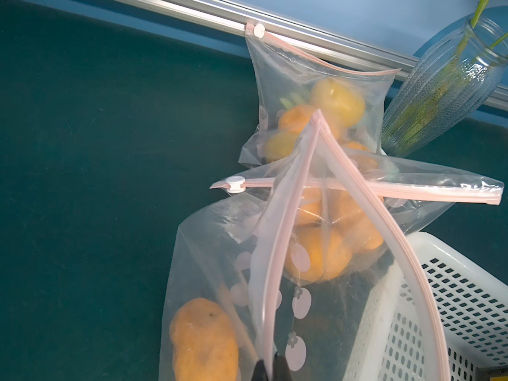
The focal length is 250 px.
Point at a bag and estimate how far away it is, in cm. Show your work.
Position in the image: (303, 84)
Edge pixels: (259, 95), (383, 101)
Size in the image = sqrt((383 - 259)**2 + (101 - 95)**2) = 124 px
Real size ~ 18.5 cm
Depth = focal length * real size / size in the image = 250 * 18.5 / 124 = 37.3 cm
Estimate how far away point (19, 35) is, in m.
0.331
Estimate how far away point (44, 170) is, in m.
0.282
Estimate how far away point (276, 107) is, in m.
0.361
